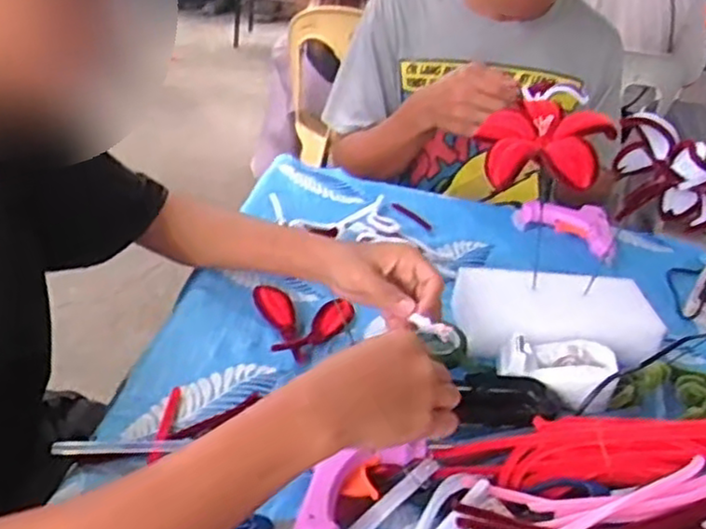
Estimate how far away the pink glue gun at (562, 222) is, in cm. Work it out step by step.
Edge pixels: (516, 211), (614, 248)
Actual size: about 13.5 cm
Size in the image = sqrt((614 - 516)^2 + (248 - 211)^2) = 105 px
Focal length: about 710 px
Depth = focal length * actual size / size in the image = 710 * 13.5 / 105 = 91.3 cm
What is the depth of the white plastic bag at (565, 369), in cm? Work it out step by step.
Edge pixels: (502, 346), (612, 393)
Actual size: about 10.8 cm
Size in the image = sqrt((612 - 502)^2 + (393 - 346)^2) = 120 px
Depth = focal length * actual size / size in the image = 710 * 10.8 / 120 = 63.9 cm
